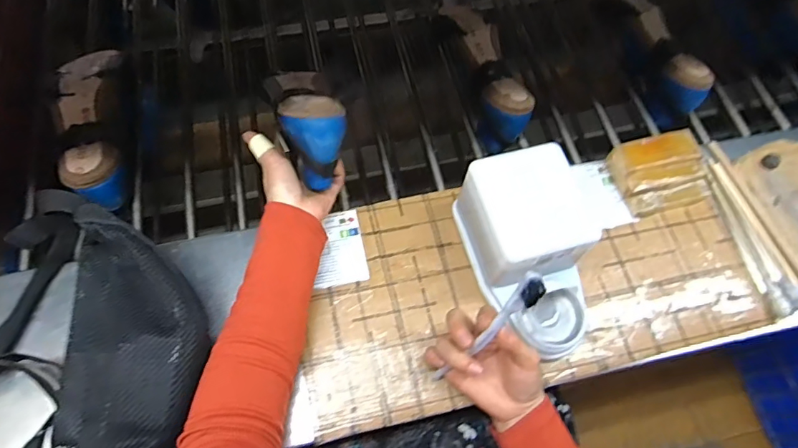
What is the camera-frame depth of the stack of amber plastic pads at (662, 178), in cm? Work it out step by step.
Edge pixels: (613, 182), (702, 157)
True size across the view ≈ 10.9 cm
Apparent size = √((702 - 613)² + (182 - 157)²) = 92 px
Focal length ≈ 480 px
Distance = focal length · true size / apparent size = 480 · 10.9 / 92 = 56.9 cm
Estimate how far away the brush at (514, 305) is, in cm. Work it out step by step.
Edge pixels: (537, 273), (437, 379)
True size across the view ≈ 12.7 cm
Apparent size = √((537 - 437)² + (379 - 273)²) = 146 px
Distance = focal length · true size / apparent size = 480 · 12.7 / 146 = 41.8 cm
